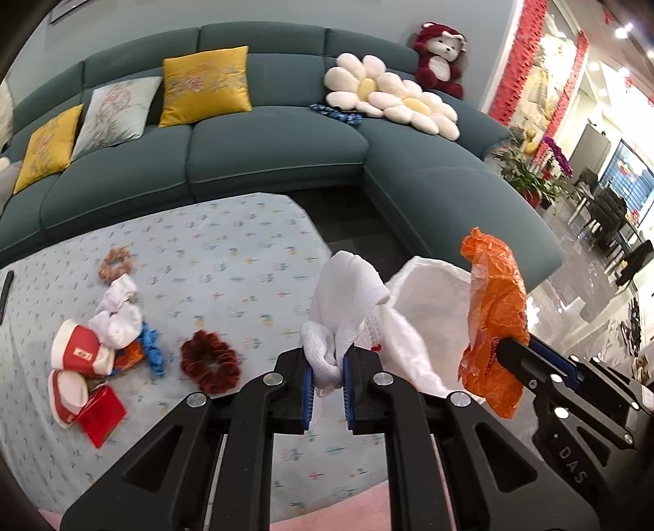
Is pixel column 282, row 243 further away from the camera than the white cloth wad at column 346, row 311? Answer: yes
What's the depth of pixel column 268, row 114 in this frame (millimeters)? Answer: 915 millimeters, roughly.
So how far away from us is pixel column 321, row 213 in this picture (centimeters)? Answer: About 118 centimeters from the camera.
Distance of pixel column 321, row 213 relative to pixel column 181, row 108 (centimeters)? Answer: I'd say 84 centimeters.
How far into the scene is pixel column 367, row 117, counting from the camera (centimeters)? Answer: It's 111 centimeters away.
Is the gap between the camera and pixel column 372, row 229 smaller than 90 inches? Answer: yes
